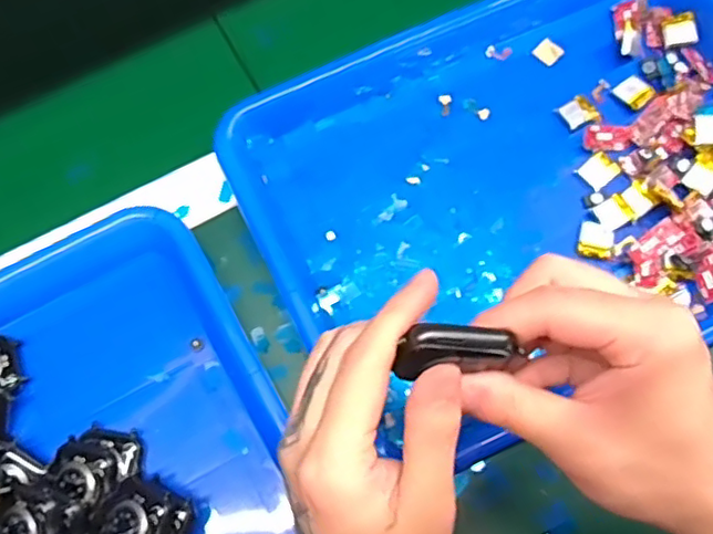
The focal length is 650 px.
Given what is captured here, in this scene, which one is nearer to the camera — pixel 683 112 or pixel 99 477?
pixel 99 477

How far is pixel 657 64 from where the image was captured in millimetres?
428

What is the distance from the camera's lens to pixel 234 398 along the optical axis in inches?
14.44

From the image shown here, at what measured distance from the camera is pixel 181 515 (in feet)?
1.053

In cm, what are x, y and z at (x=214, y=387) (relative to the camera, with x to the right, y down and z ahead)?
(-8.1, 7.0, 37.0)

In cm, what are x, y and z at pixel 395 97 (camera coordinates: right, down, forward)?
(2.6, -10.7, 43.1)

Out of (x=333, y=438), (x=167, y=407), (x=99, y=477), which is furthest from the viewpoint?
(x=167, y=407)

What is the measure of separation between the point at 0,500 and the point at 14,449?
0.096 feet

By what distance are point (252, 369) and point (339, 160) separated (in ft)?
0.477

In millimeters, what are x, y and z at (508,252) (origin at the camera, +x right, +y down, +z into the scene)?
(91, -7, 389)

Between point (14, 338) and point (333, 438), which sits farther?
point (14, 338)

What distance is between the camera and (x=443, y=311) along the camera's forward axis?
379mm

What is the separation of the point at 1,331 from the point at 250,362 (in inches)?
5.95

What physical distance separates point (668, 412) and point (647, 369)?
1.7 cm

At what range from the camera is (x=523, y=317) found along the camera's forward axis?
0.775 feet

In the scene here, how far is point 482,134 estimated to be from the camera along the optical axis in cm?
42.1

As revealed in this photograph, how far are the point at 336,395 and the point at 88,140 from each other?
3.292 ft

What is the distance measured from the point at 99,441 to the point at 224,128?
192mm

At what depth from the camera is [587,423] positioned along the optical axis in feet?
0.766

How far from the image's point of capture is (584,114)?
41.3 cm

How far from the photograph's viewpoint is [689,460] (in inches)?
8.83

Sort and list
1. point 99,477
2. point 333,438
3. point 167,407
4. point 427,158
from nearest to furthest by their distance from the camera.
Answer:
point 333,438, point 99,477, point 167,407, point 427,158
